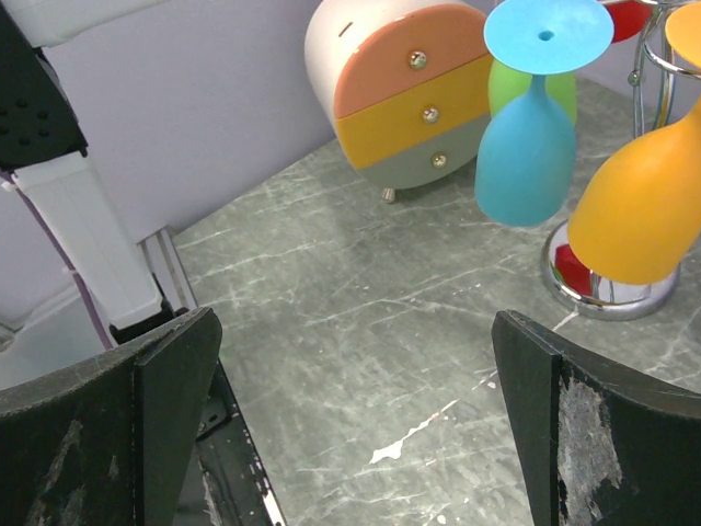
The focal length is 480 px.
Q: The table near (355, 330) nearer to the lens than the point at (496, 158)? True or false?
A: False.
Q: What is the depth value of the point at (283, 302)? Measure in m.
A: 0.652
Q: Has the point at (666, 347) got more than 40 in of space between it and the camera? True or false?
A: False.
